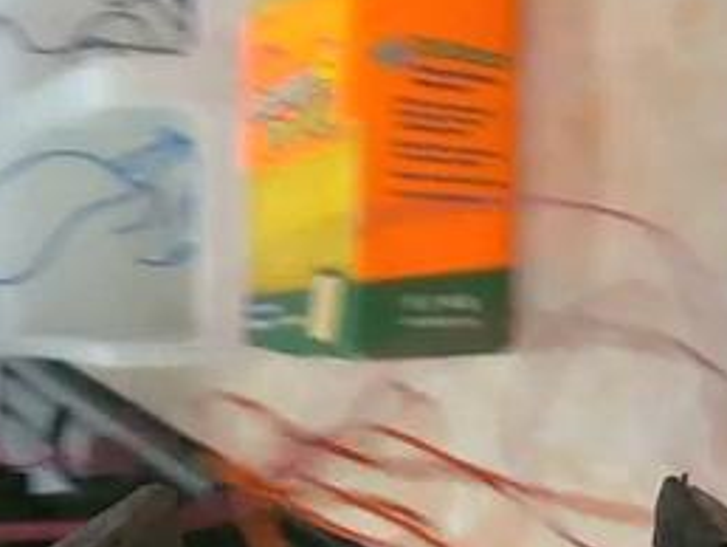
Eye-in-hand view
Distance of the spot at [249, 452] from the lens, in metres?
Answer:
0.540 metres
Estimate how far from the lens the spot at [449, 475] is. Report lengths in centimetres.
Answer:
40.9 centimetres
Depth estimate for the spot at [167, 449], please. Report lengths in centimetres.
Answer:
61.3 centimetres
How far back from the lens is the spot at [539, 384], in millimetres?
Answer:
368 millimetres
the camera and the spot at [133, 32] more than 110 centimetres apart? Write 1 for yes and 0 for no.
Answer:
0
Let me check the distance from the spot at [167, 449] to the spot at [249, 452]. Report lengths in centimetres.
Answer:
9.1 centimetres
